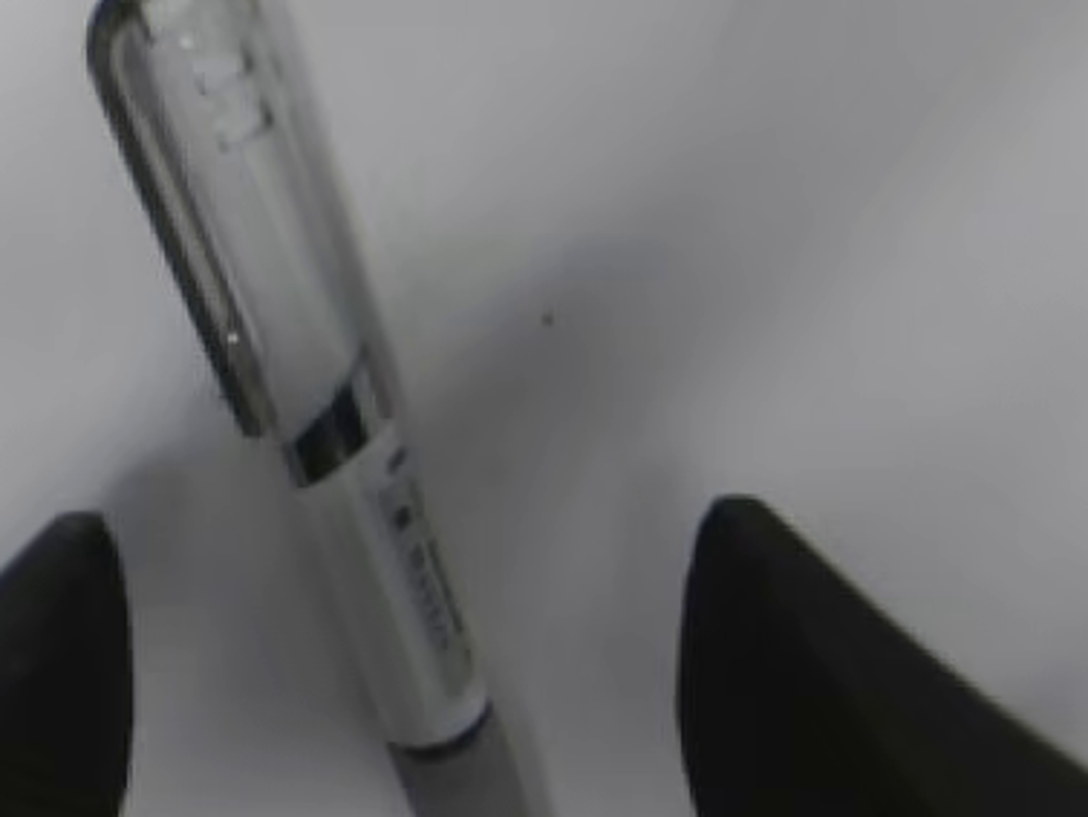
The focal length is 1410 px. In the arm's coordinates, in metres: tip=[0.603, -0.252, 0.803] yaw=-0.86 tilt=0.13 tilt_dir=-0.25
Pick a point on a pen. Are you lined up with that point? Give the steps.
Pen: at (189, 76)
Where the gripper would land: (394, 529)
Gap right in the image ≈ -0.017 m
Gap up in the image ≈ 0.043 m
Image right, in the arm's axes = (cos(yaw), sin(yaw)) = (cos(-0.86), sin(-0.86)) = (0.652, -0.758)
Image up, in the arm's axes = (-sin(yaw), cos(yaw)) = (0.758, 0.652)
Move = gap right × image right + gap up × image up = -0.017 × (0.652, -0.758) + 0.043 × (0.758, 0.652) = (0.022, 0.041) m
New position = tip + move = (0.603, -0.252) + (0.022, 0.041) = (0.625, -0.211) m
Distance to move = √(0.022² + 0.041²) = 0.047 m
Lined up (within 0.02 m)? 0.047 ≥ 0.02, so no
